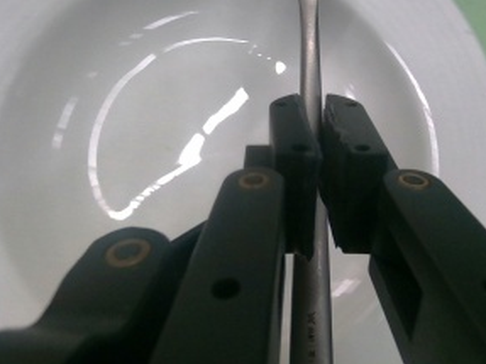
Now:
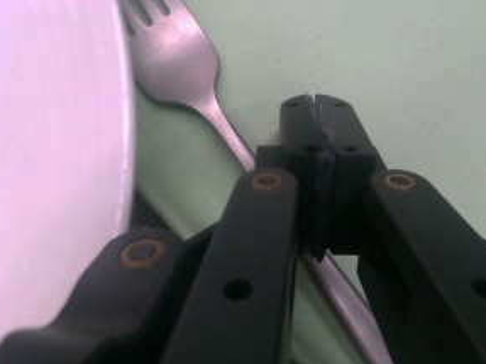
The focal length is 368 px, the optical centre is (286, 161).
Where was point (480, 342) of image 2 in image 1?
on the gripper
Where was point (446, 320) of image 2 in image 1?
on the gripper
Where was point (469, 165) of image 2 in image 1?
out of view
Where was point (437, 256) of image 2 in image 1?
on the gripper
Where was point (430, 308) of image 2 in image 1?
on the gripper
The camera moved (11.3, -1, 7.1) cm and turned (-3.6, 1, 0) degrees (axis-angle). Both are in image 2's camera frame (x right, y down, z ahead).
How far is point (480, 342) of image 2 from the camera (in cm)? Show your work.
In image 1: it moves with the camera, so can't triangulate
Estimated depth ≈ 4.6 cm
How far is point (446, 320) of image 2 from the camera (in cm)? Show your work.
In image 1: it moves with the camera, so can't triangulate
Estimated depth ≈ 5.2 cm
